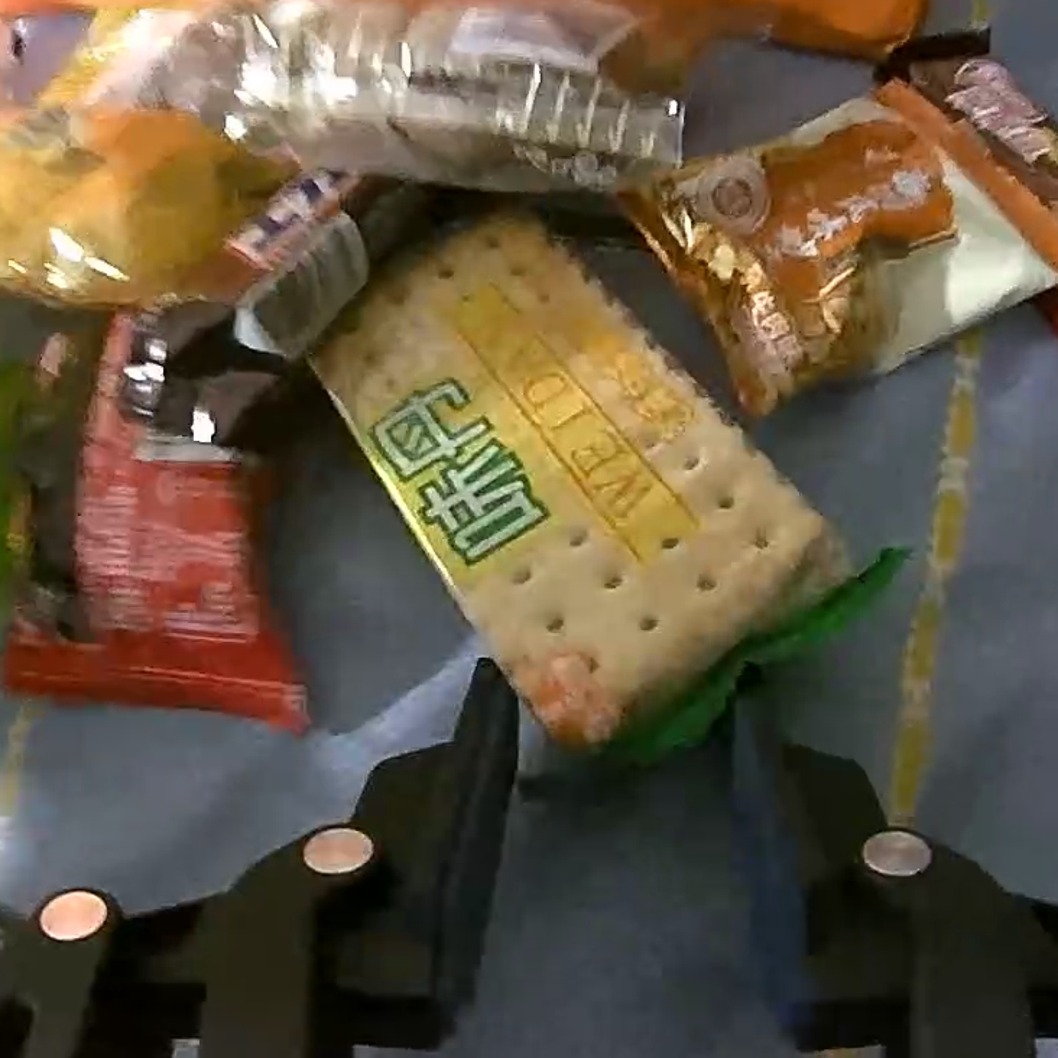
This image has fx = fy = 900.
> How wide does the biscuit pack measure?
About 0.047 metres
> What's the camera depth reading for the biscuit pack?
About 0.130 metres
